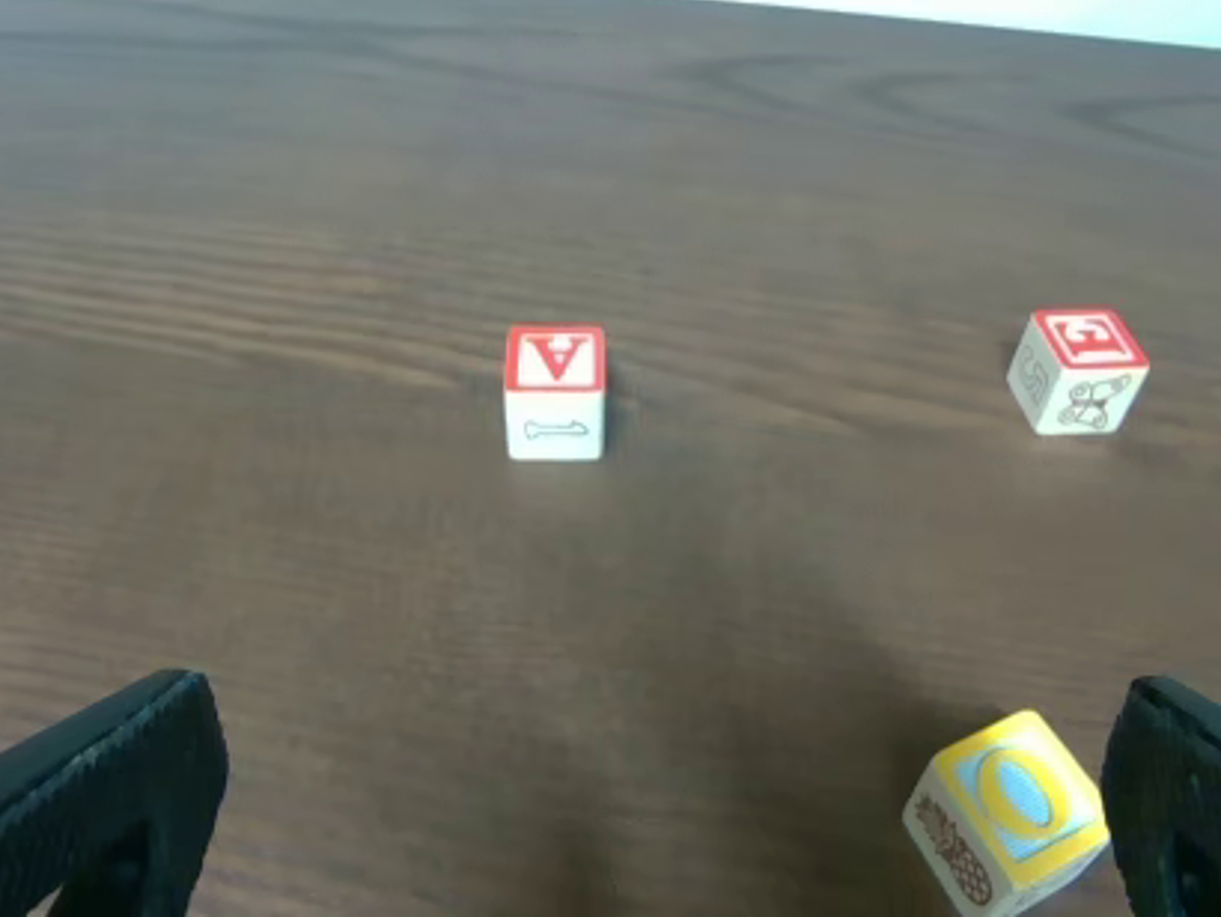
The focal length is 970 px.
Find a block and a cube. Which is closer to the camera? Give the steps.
Block: at (1002, 814), depth ≈ 20.2 cm
Cube: at (552, 355), depth ≈ 29.8 cm
Depths: 20.2 < 29.8
Closer to the camera: block
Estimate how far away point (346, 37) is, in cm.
51.6
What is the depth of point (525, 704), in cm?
24.7
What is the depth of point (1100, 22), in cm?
58.2
